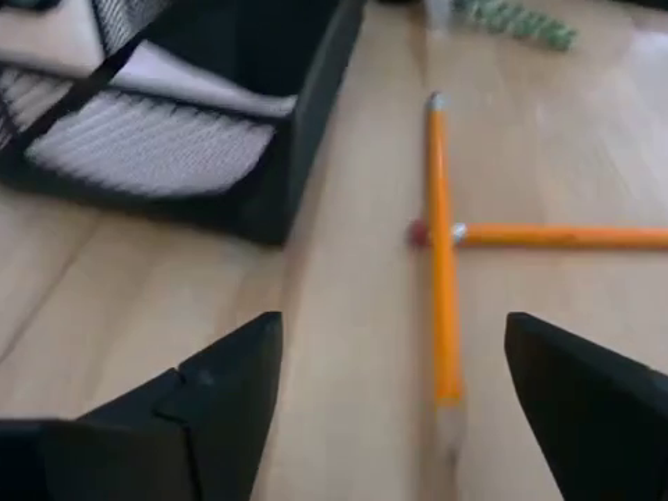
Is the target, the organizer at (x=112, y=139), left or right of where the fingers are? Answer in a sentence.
Relative to the end effector, the organizer at (x=112, y=139) falls on the left.
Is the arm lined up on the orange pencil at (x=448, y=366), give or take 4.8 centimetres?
Yes
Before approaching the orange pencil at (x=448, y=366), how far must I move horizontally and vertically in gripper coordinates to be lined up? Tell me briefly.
The gripper should go 1.9 centimetres right and 2.2 centimetres down.
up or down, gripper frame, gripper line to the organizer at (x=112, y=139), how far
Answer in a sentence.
To bring the jaws onto the organizer at (x=112, y=139) vertically in the wrist view, the gripper should travel 4.0 centimetres up.
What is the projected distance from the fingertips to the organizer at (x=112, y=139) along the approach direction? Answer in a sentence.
The fingertips would come level with the organizer at (x=112, y=139) after a forward move of 4.5 centimetres.
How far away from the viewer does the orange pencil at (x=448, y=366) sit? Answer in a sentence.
From the viewpoint of this photo, the orange pencil at (x=448, y=366) is 13.2 centimetres away.
